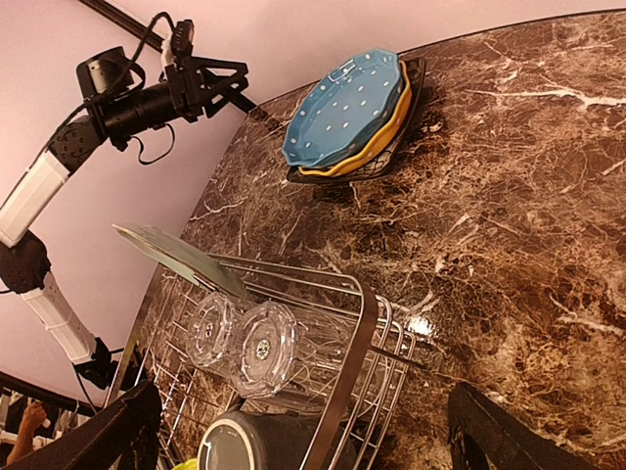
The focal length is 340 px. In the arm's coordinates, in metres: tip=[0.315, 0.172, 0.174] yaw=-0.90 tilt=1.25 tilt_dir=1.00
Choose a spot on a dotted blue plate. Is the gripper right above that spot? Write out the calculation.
Dotted blue plate: at (353, 102)
Going straight down, the gripper lands at: (473, 419)
Gap right in the picture ≈ -0.027 m
Gap up in the picture ≈ 0.361 m
Picture right, in the arm's axes = (cos(yaw), sin(yaw)) = (cos(-0.90), sin(-0.90)) = (0.622, -0.783)
Picture up, in the arm's axes = (-sin(yaw), cos(yaw)) = (0.783, 0.622)
Move = gap right × picture right + gap up × picture up = -0.027 × (0.622, -0.783) + 0.361 × (0.783, 0.622) = (0.266, 0.246) m
Target = tip + move = (0.315, 0.172) + (0.266, 0.246) = (0.581, 0.418) m
Length of the move = √(0.266² + 0.246²) = 0.362 m
Lined up (within 0.02 m)? 0.362 ≥ 0.02, so no
